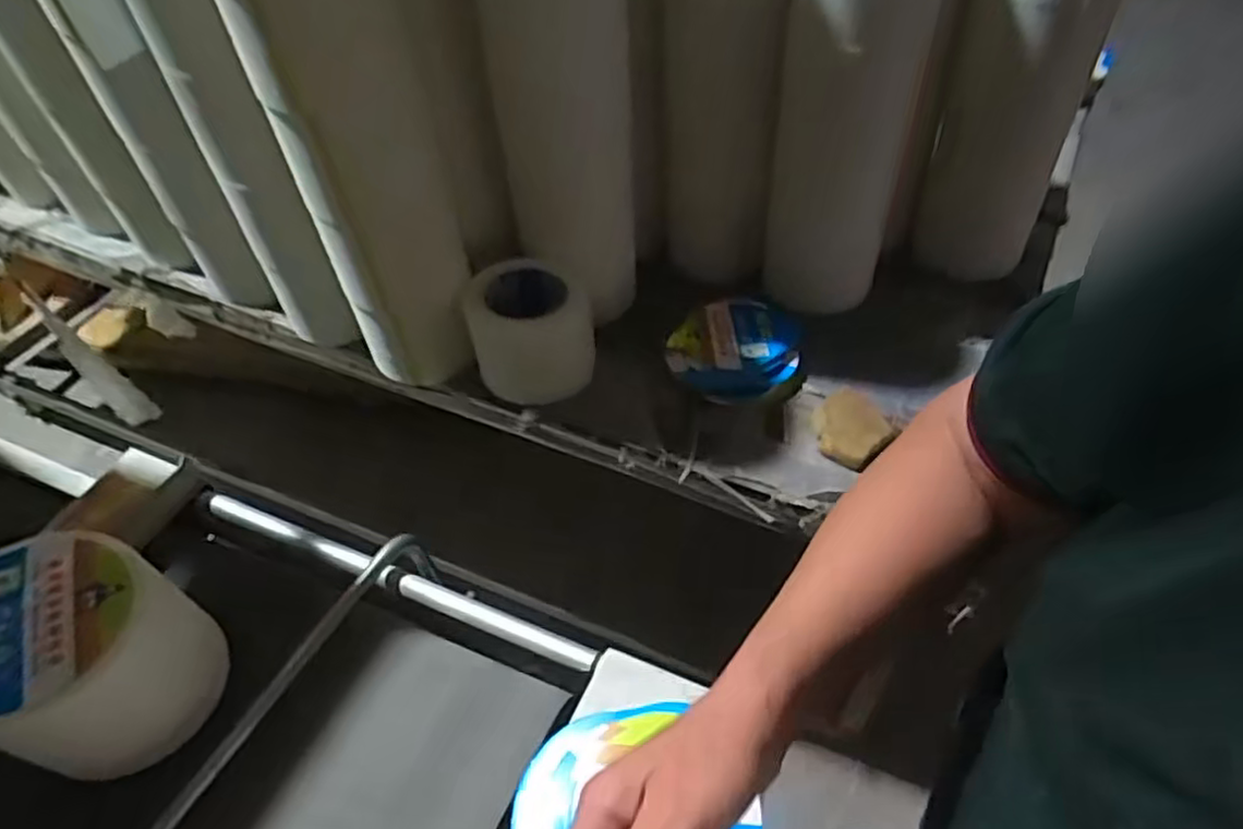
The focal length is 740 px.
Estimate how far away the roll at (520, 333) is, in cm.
82.3
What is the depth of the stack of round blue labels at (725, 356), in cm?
84.0
